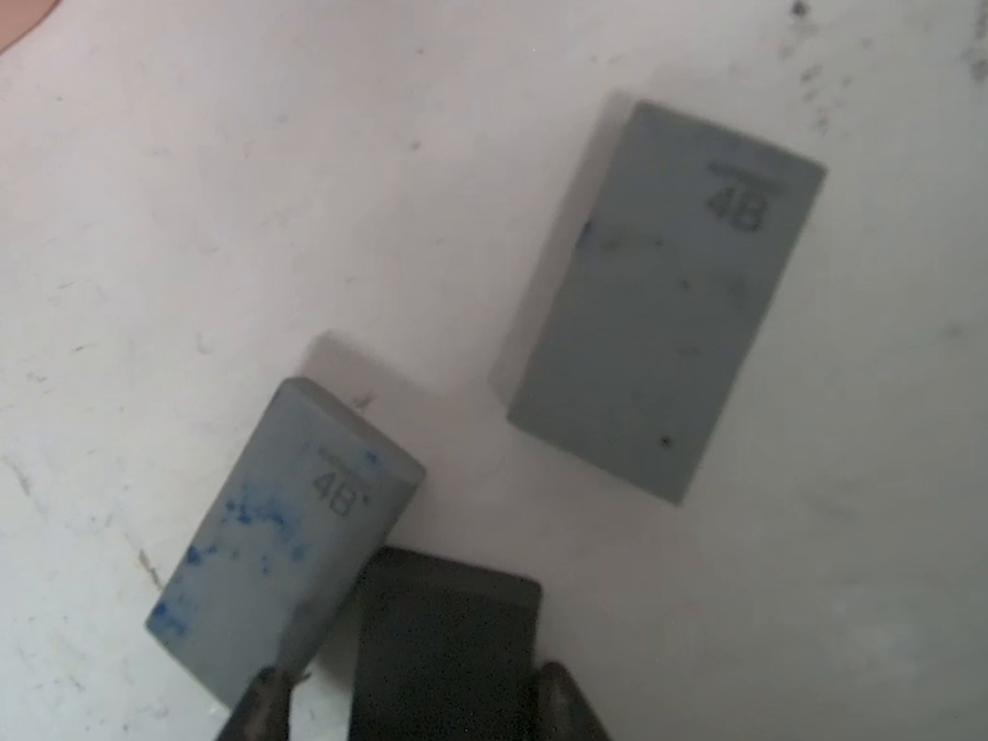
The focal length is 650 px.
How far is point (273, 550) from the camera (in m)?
0.098
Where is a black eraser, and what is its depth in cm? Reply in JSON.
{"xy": [448, 617], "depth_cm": 9.0}
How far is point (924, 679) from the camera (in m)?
0.086
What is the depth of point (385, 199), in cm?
10.2
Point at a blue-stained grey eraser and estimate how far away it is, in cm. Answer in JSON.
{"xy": [307, 509], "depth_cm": 9.6}
